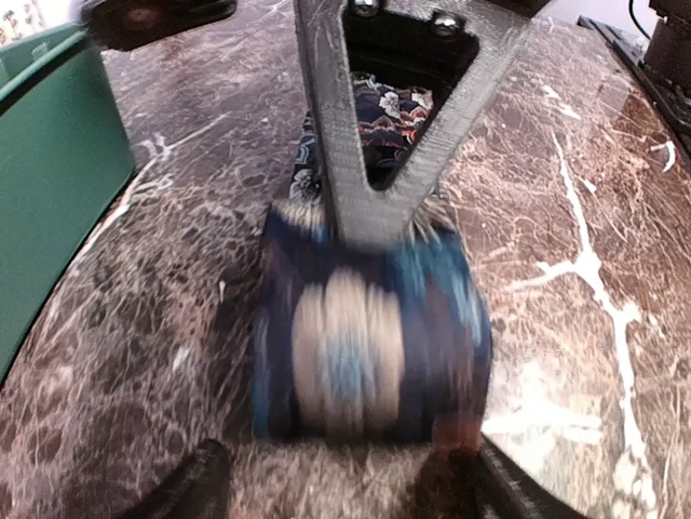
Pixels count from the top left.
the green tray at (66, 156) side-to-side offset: 0.115 m left.
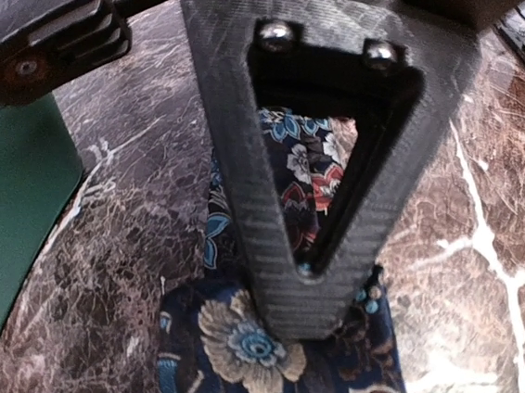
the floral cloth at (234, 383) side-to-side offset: 0.014 m left.
